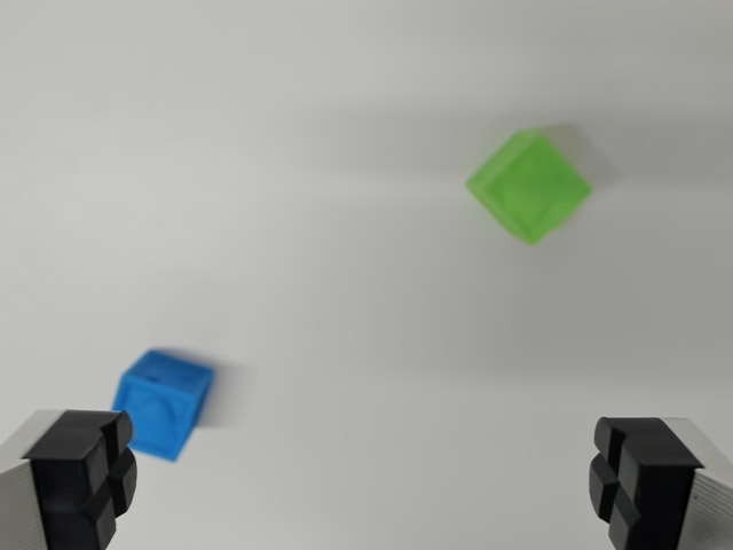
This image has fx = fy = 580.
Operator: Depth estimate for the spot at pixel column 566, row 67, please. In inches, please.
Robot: Around 16.7 inches.
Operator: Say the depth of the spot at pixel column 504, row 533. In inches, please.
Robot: Roughly 19.7 inches.
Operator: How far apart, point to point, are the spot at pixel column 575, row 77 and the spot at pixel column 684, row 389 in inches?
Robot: roughly 10.5 inches
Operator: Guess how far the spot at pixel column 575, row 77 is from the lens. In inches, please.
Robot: Somewhere near 16.7 inches.
